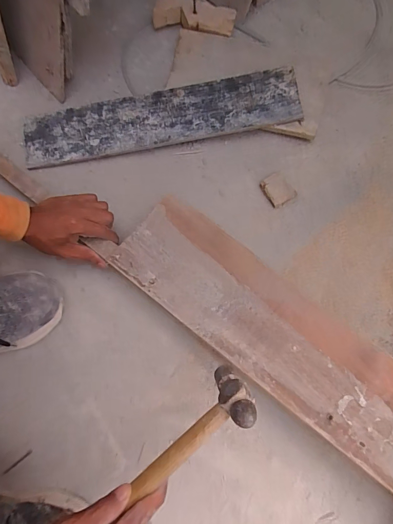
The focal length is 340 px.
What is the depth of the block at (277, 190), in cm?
58.4
